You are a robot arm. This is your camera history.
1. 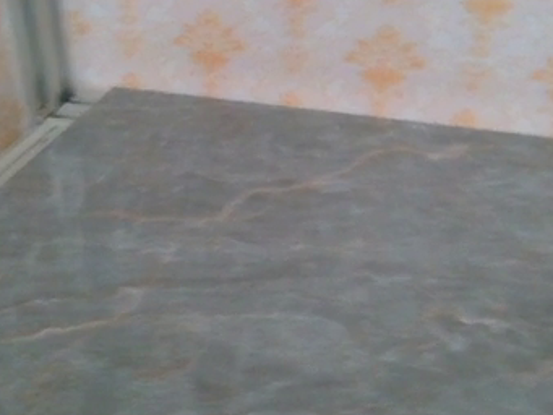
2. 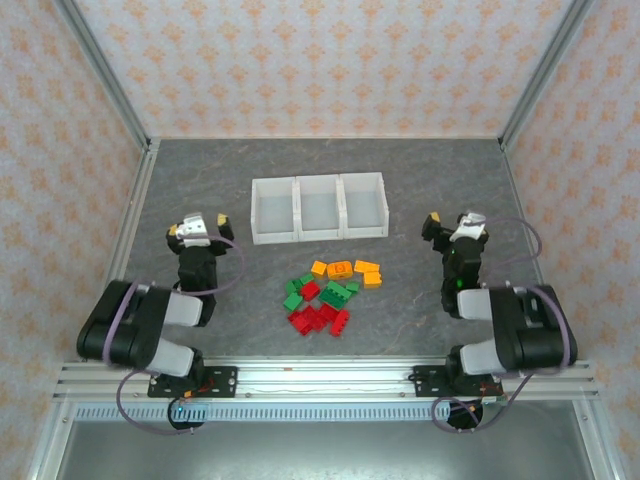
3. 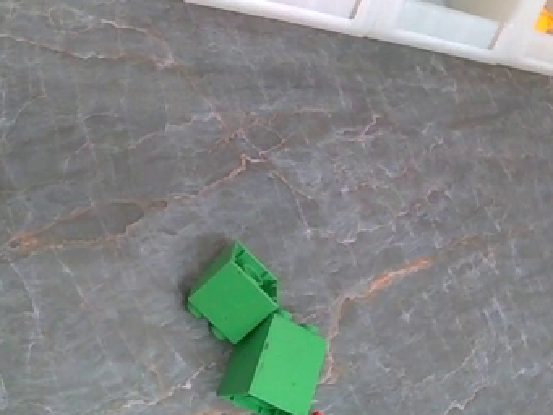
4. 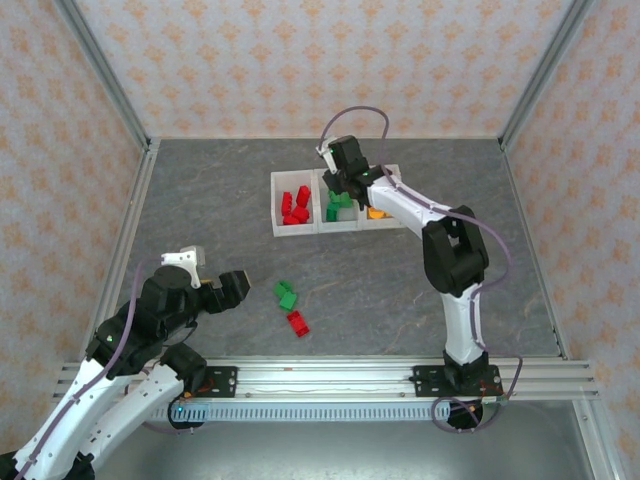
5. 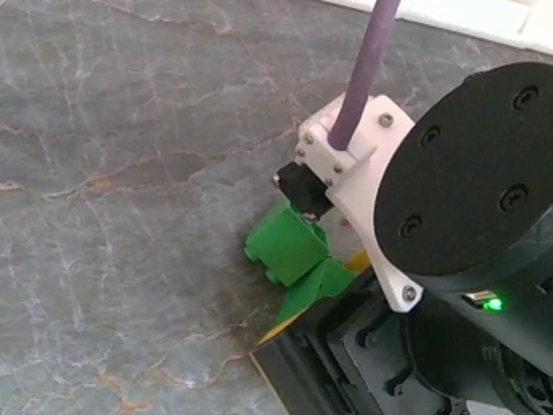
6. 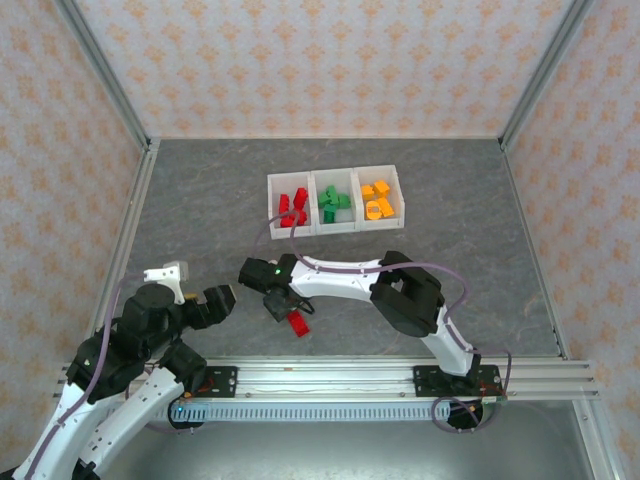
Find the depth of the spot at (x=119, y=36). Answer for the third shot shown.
~330 millimeters
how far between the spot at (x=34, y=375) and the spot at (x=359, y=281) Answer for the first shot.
~160 millimeters
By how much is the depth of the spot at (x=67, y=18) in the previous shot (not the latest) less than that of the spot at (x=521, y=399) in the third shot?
92 millimeters
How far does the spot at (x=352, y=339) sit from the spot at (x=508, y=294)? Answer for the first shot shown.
~89 millimeters
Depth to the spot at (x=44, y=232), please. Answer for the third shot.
~282 millimeters
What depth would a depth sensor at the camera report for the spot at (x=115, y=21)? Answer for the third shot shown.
~331 millimeters
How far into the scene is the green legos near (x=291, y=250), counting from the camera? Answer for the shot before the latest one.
~317 millimeters
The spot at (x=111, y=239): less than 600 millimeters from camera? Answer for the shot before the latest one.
yes
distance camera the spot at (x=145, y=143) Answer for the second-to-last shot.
~317 millimeters
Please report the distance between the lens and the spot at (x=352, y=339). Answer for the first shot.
~294 millimeters
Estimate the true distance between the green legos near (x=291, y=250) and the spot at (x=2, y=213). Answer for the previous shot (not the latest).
~134 millimeters
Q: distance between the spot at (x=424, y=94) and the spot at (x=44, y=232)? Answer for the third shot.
~275 millimeters
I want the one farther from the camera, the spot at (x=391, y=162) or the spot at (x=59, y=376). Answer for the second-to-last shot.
the spot at (x=59, y=376)
